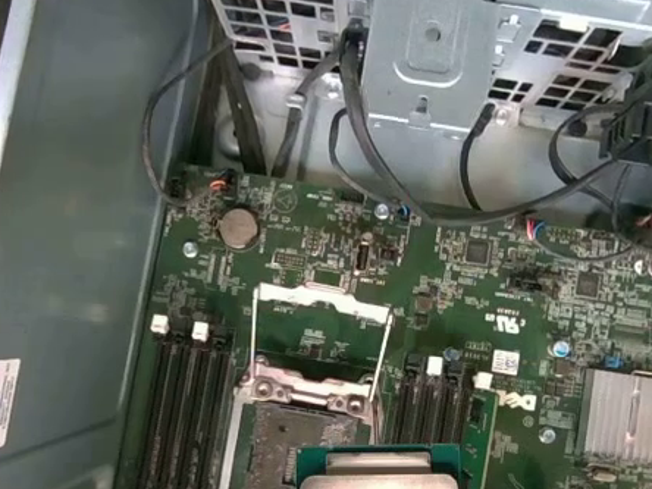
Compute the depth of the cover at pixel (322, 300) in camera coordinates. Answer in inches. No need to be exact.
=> 12 in.
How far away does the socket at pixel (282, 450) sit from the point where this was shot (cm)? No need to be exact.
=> 28 cm.
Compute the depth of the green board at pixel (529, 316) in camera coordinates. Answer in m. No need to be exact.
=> 0.29 m.
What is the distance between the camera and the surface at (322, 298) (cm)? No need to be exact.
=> 30 cm.
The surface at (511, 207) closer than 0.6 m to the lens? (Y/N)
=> Y.
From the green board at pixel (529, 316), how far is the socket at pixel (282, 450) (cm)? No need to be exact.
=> 14 cm.
